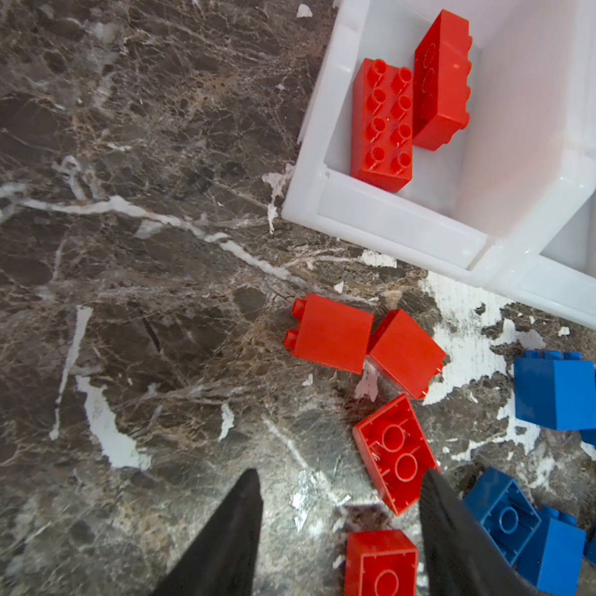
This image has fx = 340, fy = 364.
Operator: Fingertips to the long studded red lego seen at <389, 433>, what's the distance?
(a) 93 mm (b) 59 mm
Robot: a
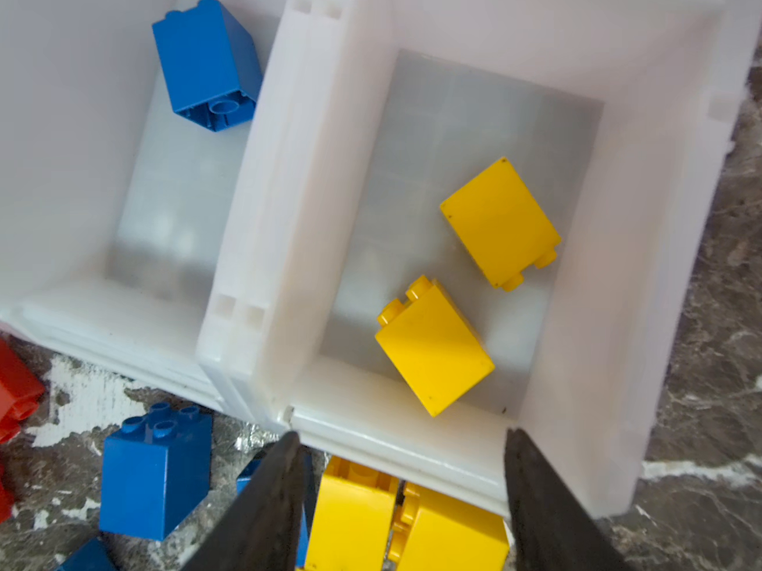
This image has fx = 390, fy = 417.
Operator: Fingertips to the yellow lego seen at <504, 227>, what's the distance?
(a) 21 mm (b) 33 mm (c) 54 mm (d) 88 mm
Robot: d
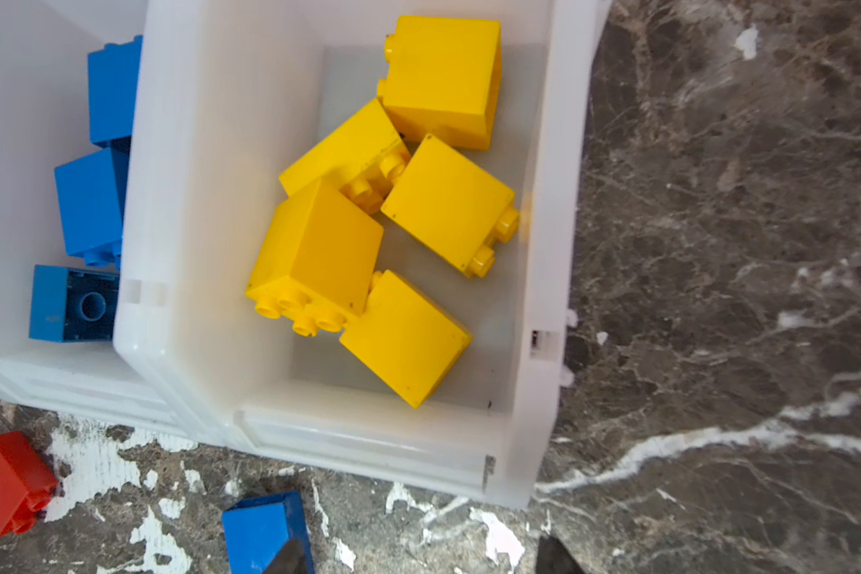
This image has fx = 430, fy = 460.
Operator: Fingertips to the blue brick seen at <117, 61>, what's the distance?
(a) 80 mm (b) 134 mm (c) 223 mm (d) 371 mm
Robot: c
